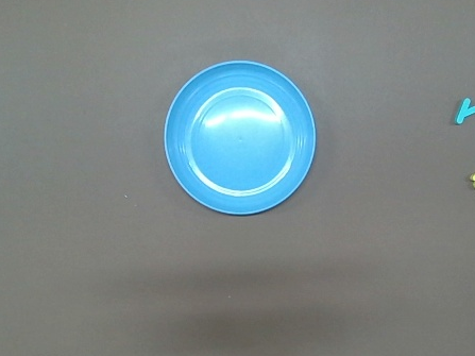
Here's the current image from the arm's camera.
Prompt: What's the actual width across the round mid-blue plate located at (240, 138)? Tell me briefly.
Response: To fit around the round mid-blue plate located at (240, 138), the fingers should spread 0.197 meters.

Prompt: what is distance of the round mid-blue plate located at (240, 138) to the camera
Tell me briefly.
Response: The round mid-blue plate located at (240, 138) sits 0.553 meters from the camera.

